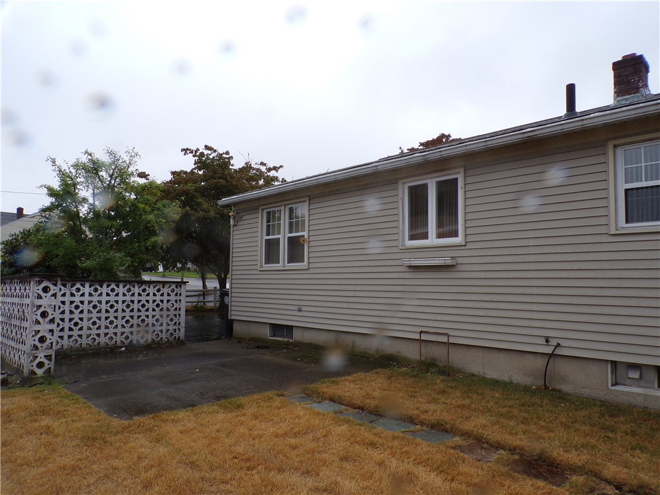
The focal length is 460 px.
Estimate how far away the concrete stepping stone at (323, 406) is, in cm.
480.7
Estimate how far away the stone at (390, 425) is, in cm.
420.1
